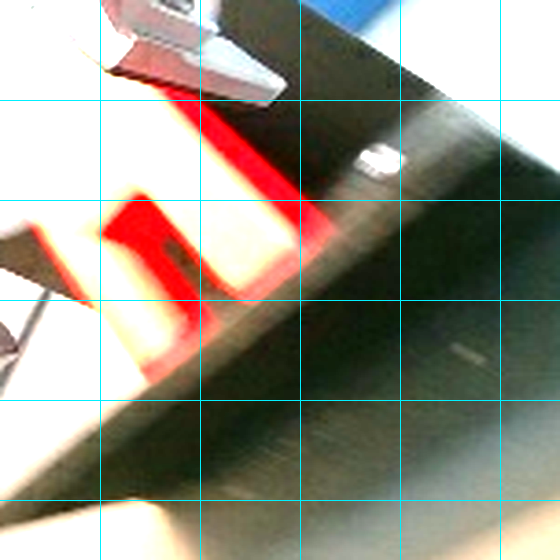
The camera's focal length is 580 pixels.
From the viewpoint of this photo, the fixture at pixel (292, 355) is 0.120 metres away.
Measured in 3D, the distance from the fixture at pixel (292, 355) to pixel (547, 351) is 0.037 metres.
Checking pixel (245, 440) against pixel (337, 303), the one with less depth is pixel (337, 303).
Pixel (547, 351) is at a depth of 0.105 metres.
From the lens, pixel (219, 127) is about 0.153 metres away.
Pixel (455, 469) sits 0.103 metres from the camera.
